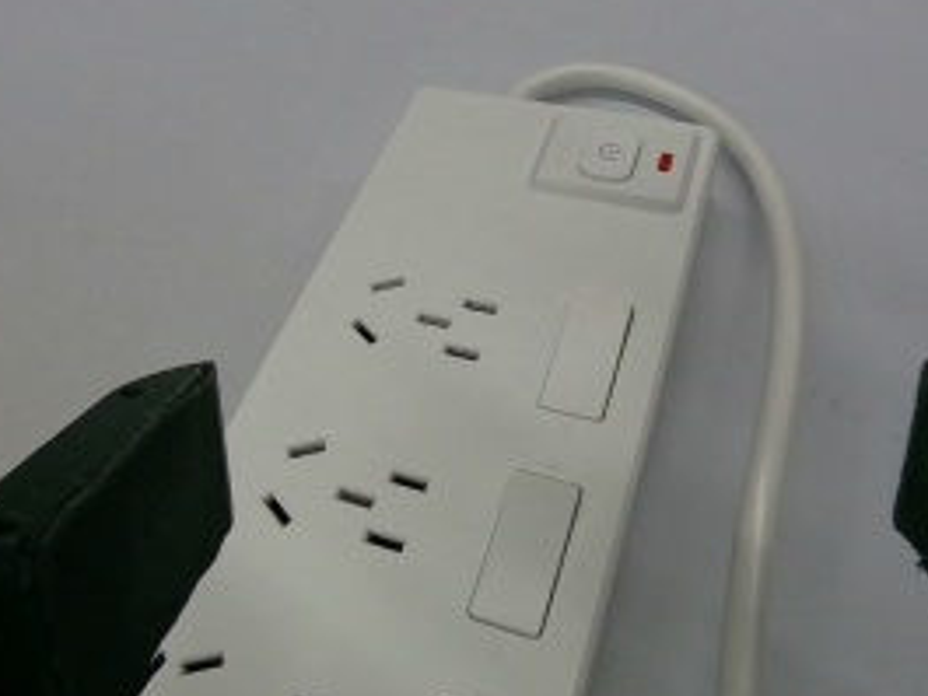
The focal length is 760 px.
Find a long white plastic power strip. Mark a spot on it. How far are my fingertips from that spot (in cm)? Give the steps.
Where the fingertips would meet: at (552, 386), depth ~ 11.2 cm
Long white plastic power strip: at (383, 641), depth ~ 13.5 cm
Forward = object depth - fingertip depth = 13.5 - 11.2 = 2.3 cm
Right of the fingertips ~ -2.8 cm
Down from the fingertips ~ 4.7 cm
Distance = sqrt(forward**2 + right**2 + down**2) = sqrt(2.3**2 + (-2.8)**2 + 4.7**2) = 5.9 cm
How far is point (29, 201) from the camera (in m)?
0.25
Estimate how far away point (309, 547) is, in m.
0.15
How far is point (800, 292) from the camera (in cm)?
16.7
